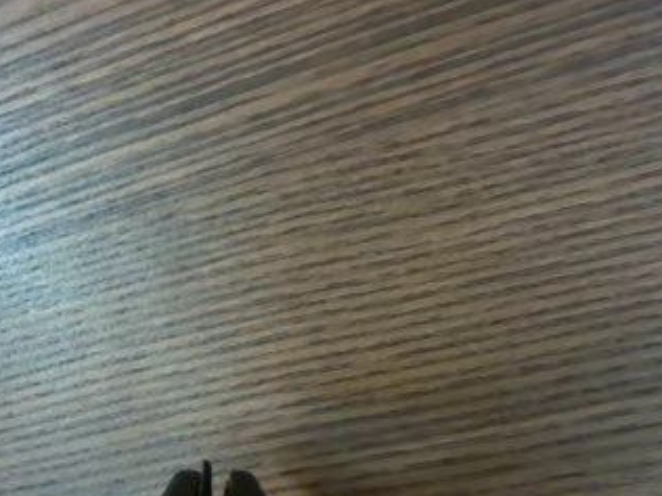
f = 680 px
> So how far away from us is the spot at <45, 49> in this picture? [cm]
10.7 cm
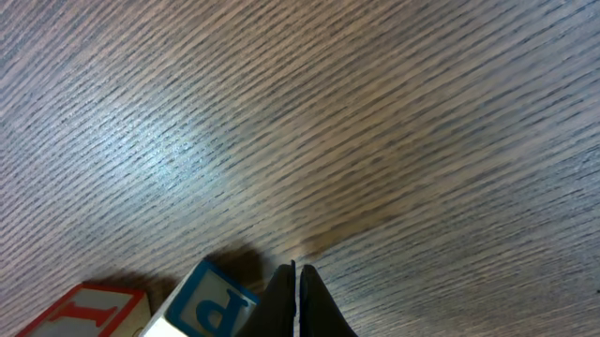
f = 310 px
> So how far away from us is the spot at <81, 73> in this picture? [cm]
9.3 cm
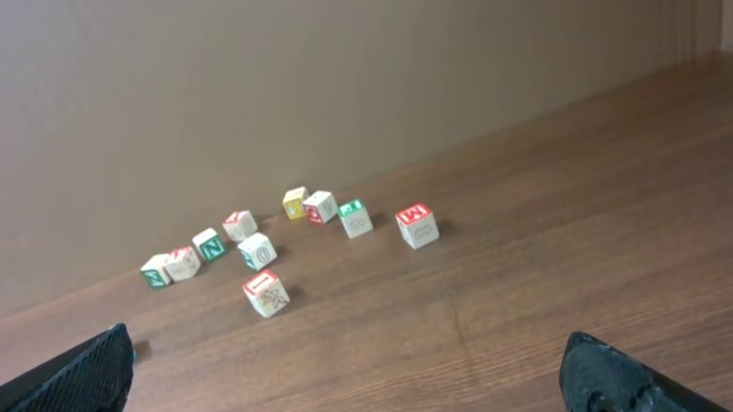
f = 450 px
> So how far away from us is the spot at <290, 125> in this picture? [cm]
59.4 cm
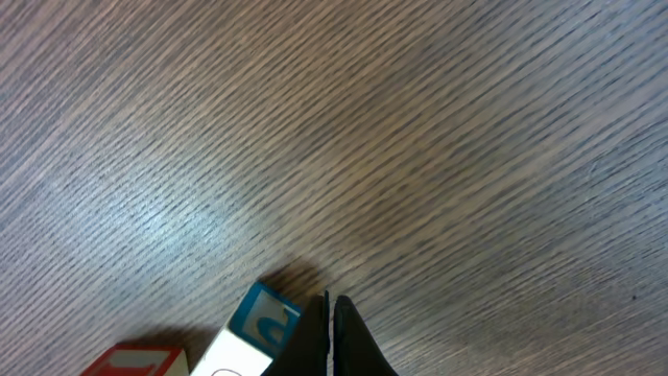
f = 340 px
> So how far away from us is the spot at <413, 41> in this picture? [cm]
10.0 cm
